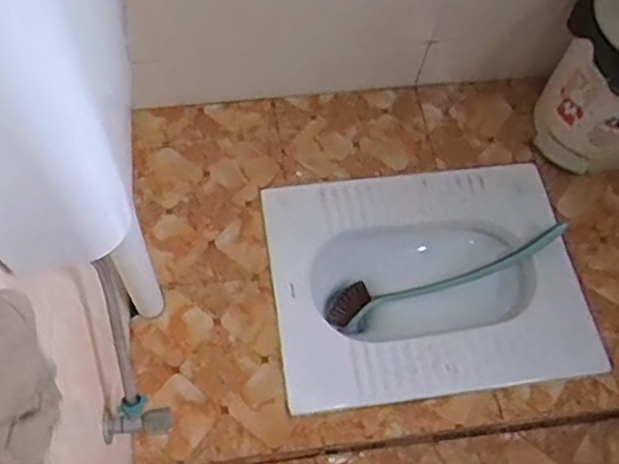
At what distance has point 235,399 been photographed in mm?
1053

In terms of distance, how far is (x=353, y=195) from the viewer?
1.24 m

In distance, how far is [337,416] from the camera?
3.433 ft

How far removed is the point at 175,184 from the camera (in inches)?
48.29

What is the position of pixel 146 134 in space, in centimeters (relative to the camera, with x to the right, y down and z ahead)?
(-33.9, -20.4, 129.2)

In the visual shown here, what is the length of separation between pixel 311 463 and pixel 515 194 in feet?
2.09

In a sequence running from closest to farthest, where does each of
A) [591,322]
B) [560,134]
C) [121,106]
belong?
[121,106] → [591,322] → [560,134]

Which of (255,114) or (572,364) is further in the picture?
(255,114)

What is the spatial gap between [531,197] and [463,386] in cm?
40.4

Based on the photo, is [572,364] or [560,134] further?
[560,134]

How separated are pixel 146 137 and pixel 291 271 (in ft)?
1.38

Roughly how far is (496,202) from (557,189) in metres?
0.13

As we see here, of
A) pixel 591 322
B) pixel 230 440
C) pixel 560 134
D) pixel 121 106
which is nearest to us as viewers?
pixel 121 106

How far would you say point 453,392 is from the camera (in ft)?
3.51

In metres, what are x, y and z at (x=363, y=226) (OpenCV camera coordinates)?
(0.106, -0.010, 1.243)

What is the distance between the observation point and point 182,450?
100.3cm

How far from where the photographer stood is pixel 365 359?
108.7 centimetres

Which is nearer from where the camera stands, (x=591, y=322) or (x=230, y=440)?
(x=230, y=440)

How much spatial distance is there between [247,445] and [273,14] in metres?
0.88

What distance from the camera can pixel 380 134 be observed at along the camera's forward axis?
1.29 meters

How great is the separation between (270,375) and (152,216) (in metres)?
0.38

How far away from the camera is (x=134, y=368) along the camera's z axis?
1061mm

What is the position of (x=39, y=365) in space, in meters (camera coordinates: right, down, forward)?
(-0.174, 0.086, 0.399)
